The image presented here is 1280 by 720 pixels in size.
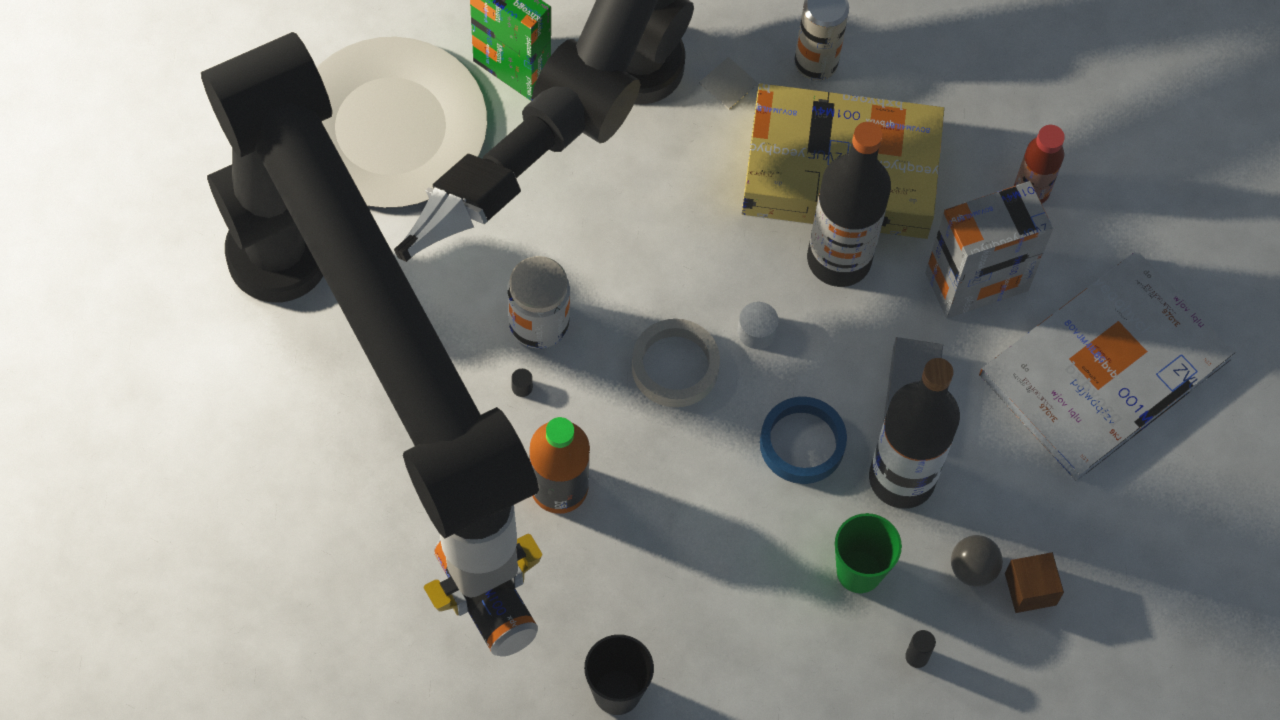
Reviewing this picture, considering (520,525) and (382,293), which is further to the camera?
(520,525)

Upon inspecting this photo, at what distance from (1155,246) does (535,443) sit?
792mm

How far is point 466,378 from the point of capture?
3.00 m

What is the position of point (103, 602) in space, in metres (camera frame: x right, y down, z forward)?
(-0.584, 0.264, 2.882)

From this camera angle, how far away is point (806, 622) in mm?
2898

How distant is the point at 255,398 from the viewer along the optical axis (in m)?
2.98

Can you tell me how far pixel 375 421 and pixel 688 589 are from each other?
401 millimetres

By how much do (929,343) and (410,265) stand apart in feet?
1.98

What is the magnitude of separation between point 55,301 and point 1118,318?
1.22 meters

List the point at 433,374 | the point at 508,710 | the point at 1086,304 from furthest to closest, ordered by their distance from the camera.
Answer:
the point at 1086,304
the point at 508,710
the point at 433,374

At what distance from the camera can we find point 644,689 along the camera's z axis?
276.9cm

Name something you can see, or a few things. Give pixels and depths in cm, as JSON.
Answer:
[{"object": "cap", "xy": [522, 382], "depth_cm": 297.1}]

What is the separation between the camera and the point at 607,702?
9.125 ft

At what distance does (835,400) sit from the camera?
3.00 meters

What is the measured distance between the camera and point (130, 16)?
317.4cm

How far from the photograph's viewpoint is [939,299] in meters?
3.05

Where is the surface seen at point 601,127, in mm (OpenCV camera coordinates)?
(-42, -251, 2857)

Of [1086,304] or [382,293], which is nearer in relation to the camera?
[382,293]
